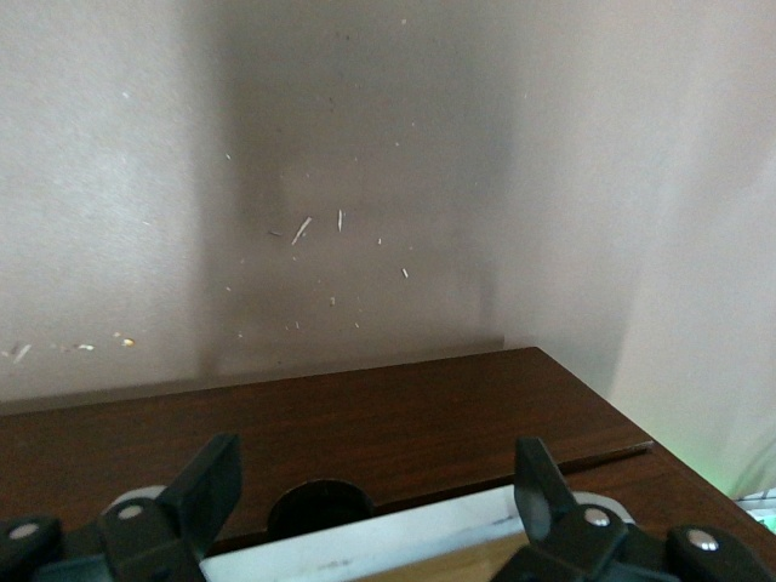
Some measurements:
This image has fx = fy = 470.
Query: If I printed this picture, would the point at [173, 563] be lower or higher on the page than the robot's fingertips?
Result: Lower
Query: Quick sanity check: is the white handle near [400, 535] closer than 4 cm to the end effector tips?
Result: Yes
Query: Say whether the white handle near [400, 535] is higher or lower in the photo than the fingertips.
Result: Lower
